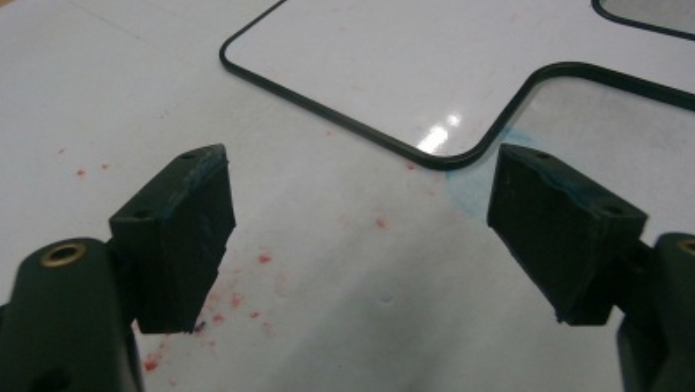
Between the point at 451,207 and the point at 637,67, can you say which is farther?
the point at 637,67

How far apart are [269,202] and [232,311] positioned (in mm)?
46

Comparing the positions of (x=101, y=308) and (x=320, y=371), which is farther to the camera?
(x=320, y=371)

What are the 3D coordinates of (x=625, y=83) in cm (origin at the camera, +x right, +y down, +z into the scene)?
(11.9, -4.8, 16.5)

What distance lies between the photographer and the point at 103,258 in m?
0.071

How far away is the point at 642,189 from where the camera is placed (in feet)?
0.459

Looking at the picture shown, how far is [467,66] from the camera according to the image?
0.603 ft

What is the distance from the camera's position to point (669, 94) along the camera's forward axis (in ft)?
0.517

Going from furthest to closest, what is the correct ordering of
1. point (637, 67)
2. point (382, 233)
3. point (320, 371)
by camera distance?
point (637, 67)
point (382, 233)
point (320, 371)

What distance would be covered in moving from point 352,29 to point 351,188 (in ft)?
0.349

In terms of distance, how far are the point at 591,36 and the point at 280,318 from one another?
191 millimetres

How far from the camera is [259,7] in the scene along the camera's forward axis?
24.6 cm

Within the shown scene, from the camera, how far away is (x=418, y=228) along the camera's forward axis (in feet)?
0.470

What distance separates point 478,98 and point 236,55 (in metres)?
0.134

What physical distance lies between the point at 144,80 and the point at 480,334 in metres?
0.218

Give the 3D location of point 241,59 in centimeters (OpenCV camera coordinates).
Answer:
(-6.0, -7.7, 21.4)

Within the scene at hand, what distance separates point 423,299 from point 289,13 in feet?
0.623

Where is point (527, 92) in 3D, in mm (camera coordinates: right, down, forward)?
(81, -46, 172)

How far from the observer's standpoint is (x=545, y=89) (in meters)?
0.173

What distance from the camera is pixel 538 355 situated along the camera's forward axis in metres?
0.115

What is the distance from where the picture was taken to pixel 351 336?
12.5 cm

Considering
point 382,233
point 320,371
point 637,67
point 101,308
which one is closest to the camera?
point 101,308

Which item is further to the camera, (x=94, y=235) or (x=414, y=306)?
(x=94, y=235)
